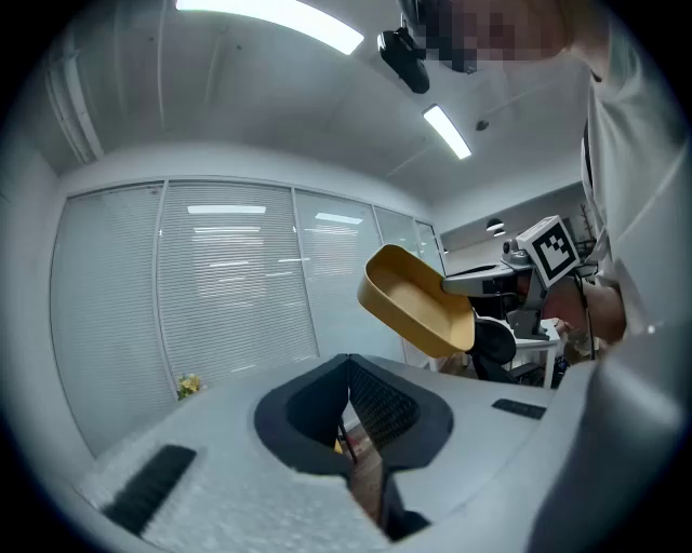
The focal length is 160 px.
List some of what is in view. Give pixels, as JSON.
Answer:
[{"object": "container", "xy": [417, 301]}]

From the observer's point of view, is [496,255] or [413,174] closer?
[413,174]

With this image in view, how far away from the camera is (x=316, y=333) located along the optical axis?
1253mm

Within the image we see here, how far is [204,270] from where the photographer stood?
0.869 m

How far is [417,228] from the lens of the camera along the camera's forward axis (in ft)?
8.853

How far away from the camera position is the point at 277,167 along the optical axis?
1289 mm

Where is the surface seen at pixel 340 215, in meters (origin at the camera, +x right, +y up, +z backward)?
(-0.073, 0.625, -1.638)

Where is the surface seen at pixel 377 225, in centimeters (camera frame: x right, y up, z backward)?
(38.5, 62.8, -196.8)

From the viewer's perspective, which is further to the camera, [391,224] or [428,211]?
[428,211]

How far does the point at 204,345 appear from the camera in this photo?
30.90 inches

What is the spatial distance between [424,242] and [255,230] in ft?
8.662

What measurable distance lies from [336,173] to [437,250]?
2.492 m

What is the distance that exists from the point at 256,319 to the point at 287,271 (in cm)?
41.7

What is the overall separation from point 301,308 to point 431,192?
3.663 metres

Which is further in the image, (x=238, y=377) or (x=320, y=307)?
(x=320, y=307)

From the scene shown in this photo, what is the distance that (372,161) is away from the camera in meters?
2.248

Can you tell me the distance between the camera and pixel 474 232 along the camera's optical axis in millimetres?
3071

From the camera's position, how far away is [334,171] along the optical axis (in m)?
1.730
